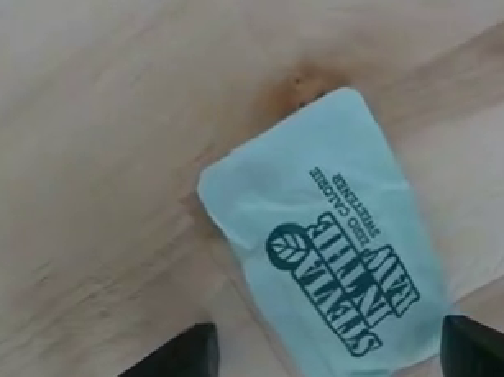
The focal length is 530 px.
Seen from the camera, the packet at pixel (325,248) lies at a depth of 9.4 centimeters.
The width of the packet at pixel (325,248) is 3.3 centimeters.
